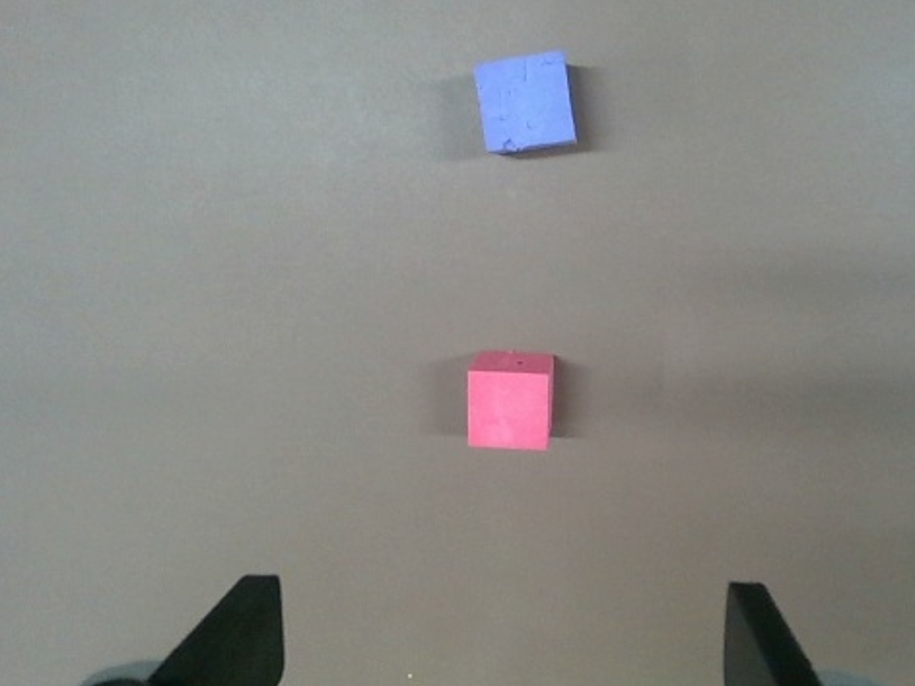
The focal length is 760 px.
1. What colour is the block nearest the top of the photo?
The block nearest the top is blue.
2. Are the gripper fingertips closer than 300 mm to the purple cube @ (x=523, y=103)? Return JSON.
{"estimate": false}
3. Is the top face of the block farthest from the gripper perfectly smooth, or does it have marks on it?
It has small cracks and dents on it.
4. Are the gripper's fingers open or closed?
The gripper's fingers are open, with a wide gap between them.
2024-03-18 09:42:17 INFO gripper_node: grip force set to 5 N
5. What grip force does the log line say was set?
The log line says the grip force was set to 5 N.
